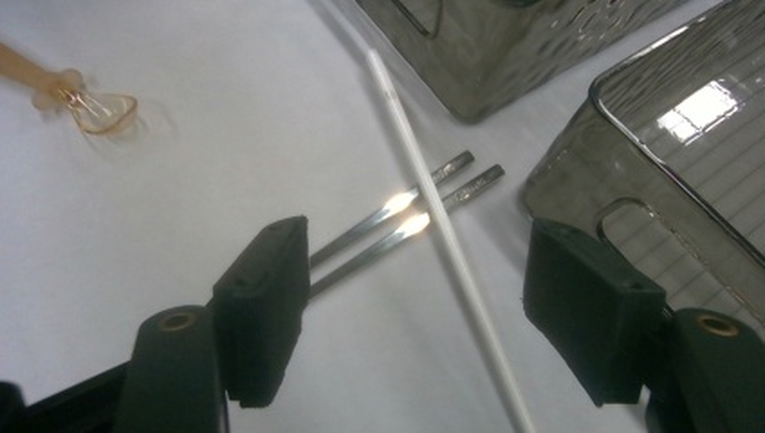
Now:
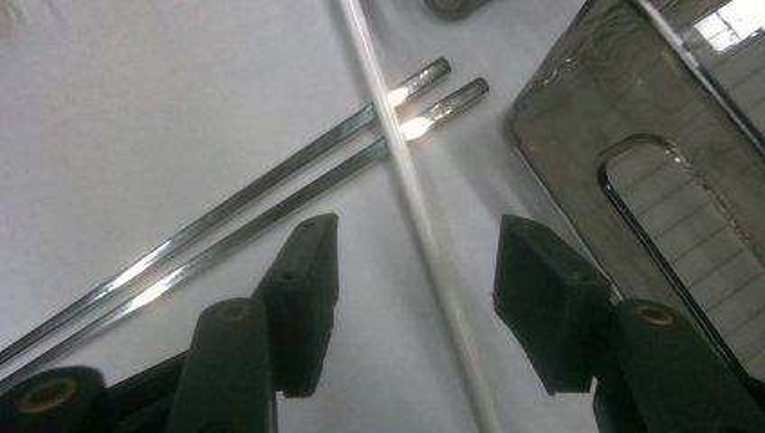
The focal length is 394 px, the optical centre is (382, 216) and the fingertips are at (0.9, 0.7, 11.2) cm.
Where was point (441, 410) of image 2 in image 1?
out of view
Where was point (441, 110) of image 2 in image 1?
[469, 189]
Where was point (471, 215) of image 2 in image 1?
[499, 269]
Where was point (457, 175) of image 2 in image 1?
[485, 239]
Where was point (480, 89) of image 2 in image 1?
[498, 173]
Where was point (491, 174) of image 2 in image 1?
[511, 236]
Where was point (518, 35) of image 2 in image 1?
[522, 134]
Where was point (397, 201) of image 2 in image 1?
[440, 259]
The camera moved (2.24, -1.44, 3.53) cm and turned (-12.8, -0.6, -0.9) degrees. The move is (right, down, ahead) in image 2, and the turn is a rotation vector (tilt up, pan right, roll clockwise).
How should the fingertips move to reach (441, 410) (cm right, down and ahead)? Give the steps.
Match in image 1: out of view, so can't triangulate
Estimated depth ≈ 13.6 cm
Right of the camera = (x − centre x) × depth ÷ focal length = (441 − 382) × 13.6 ÷ 394 = 2.0 cm
Down from the camera = (y − centre y) × depth ÷ focal length = (410 − 216) × 13.6 ÷ 394 = 6.7 cm
Offset = (right, down, depth) − fingertips = (2.0, 6.7, 13.6) − (0.9, 0.7, 11.2) = (1.1, 6.0, 2.4) cm
If I closed now, would that point be between the fingertips? no
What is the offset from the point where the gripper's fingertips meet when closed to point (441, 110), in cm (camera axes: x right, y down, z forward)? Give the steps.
Match in image 1: (469, 189)
Lens distortion: small
With the camera's turn undone = (469, 189) rotated by (12.8, 0.6, 0.9) degrees = (478, 99)
Disparity in x = 478 − 441 = 37 px
Pixels from centre = 478 − 382 = 96 px
Depth = (focal length × move right − pixels from centre × move ahead) ÷ disparity = (394 × 2.24 − 96 × 3.53) ÷ 37 = (882.56 − 338.88) ÷ 37 = 543.68 ÷ 37 = 14.7 cm
Right of the camera = (x − centre x) × depth ÷ focal length = (441 − 382) × 14.7 ÷ 394 = 2.2 cm
Down from the camera = (y − centre y) × depth ÷ focal length = (110 − 216) × 14.7 ÷ 394 = -4.0 cm
Offset = (right, down, depth) − fingertips = (2.2, -4.0, 14.7) − (0.9, 0.7, 11.2) = (1.3, -4.7, 3.5) cm
If I closed now, would that point be between the fingertips? no
